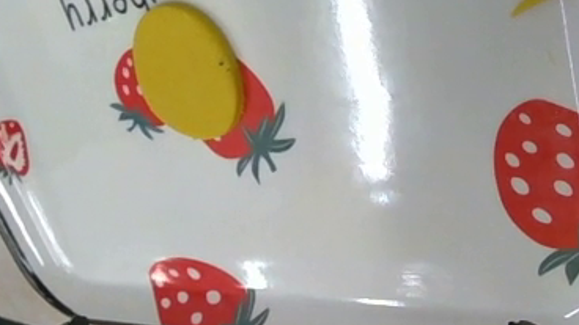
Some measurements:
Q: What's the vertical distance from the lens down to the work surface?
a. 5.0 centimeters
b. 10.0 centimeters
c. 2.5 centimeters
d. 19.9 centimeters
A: d
